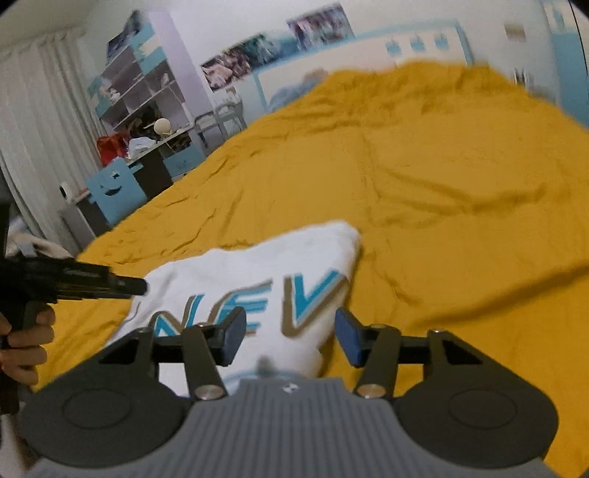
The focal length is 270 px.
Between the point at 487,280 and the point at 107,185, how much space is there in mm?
2087

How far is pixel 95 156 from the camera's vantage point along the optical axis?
212.5 centimetres

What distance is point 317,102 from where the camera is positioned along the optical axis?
1192 mm

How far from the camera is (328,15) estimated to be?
1.255 m

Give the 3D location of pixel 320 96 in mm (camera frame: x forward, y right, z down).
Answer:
(1204, 132, -737)

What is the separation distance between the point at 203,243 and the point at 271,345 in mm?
291

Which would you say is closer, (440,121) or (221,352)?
(221,352)

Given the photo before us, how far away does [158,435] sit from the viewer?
4.0 cm

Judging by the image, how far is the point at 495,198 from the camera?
0.256 m

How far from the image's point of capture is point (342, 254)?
0.844 feet

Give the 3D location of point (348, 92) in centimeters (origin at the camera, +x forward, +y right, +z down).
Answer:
(116.2, 26.5, -74.8)

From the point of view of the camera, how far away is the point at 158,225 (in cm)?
63.2

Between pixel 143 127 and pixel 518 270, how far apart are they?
9.100 feet

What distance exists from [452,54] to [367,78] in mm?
673

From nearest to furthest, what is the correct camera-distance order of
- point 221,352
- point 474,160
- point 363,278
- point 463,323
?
point 221,352, point 463,323, point 363,278, point 474,160

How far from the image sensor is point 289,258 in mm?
280

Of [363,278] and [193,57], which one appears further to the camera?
[193,57]

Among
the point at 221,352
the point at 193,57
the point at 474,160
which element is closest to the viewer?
the point at 221,352

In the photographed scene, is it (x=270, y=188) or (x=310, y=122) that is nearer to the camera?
(x=270, y=188)

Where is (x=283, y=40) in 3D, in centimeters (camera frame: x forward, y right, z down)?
(147.1, -7.0, -139.4)

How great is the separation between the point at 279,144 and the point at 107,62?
8.069 feet

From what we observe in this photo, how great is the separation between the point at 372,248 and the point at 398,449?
24.8 cm

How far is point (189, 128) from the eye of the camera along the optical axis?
176.7 centimetres
